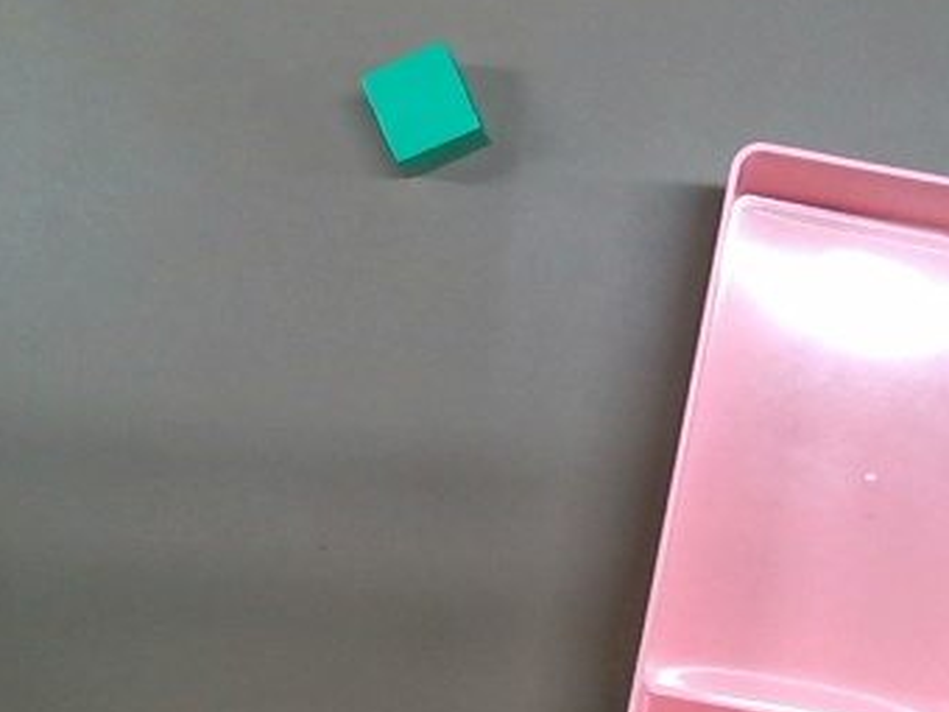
If someone claimed the pink bin at column 944, row 369 is larger than the green cube at column 422, row 104, would they be in error? no
Suppose the pink bin at column 944, row 369 and the green cube at column 422, row 104 traded containers that were each made to measure. Which would end up not fitting, the pink bin at column 944, row 369 or the green cube at column 422, row 104? the pink bin
